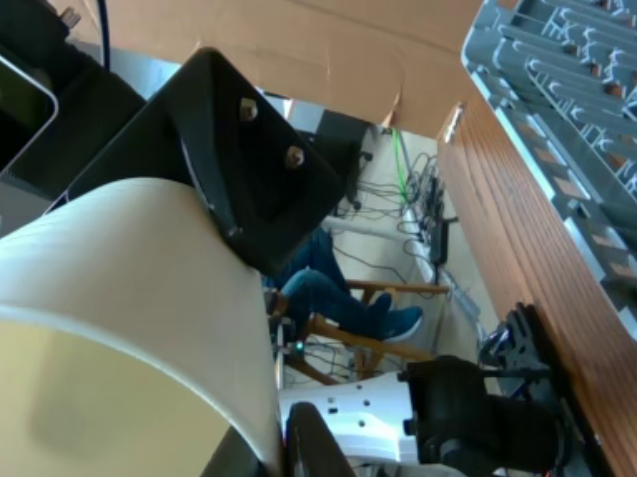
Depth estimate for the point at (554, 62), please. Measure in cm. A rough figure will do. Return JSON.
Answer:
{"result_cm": 62}
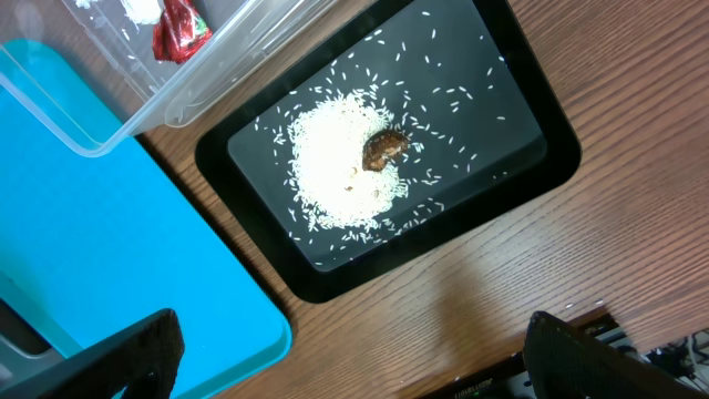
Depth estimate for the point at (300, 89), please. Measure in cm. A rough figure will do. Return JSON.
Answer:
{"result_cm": 31}
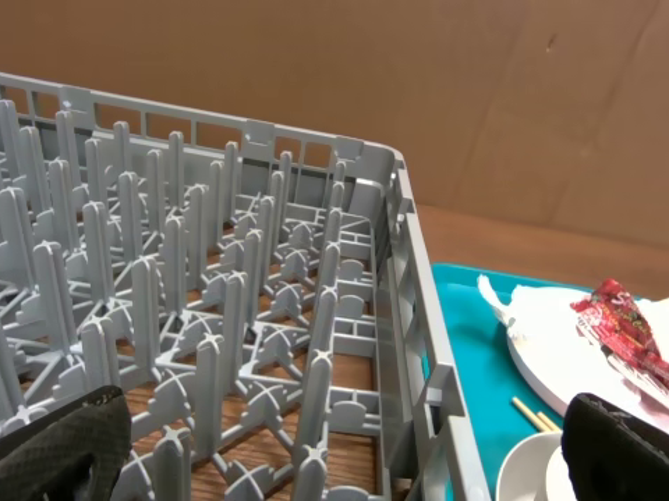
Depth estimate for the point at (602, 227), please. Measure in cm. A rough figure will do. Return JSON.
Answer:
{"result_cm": 63}
